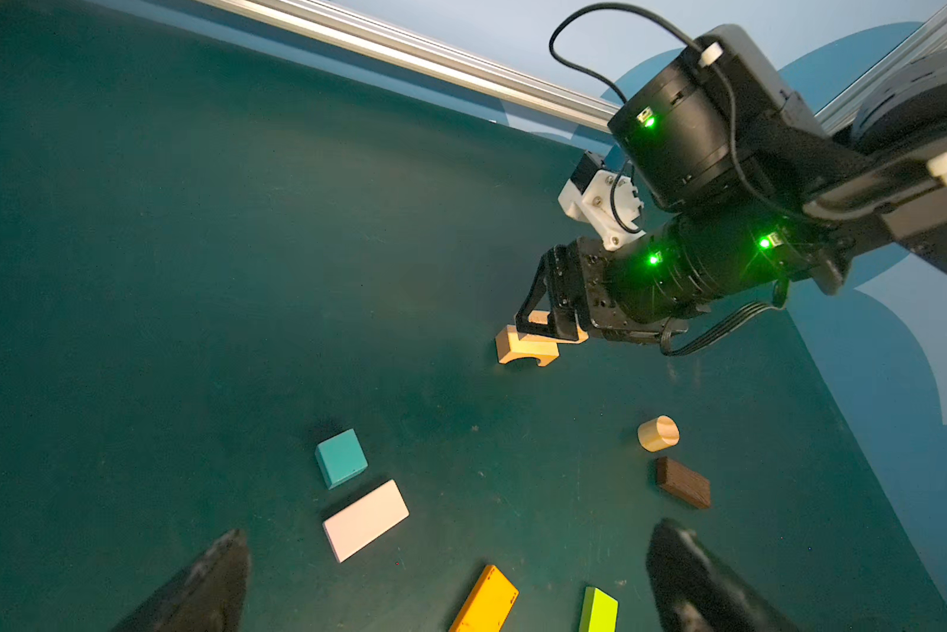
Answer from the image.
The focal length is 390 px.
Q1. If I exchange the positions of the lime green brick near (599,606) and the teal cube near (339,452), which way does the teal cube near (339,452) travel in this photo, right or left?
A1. right

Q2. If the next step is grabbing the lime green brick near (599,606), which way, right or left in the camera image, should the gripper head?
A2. right

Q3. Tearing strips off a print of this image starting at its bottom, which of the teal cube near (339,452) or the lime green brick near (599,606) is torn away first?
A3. the lime green brick

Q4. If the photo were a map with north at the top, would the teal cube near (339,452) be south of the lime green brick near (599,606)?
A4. no

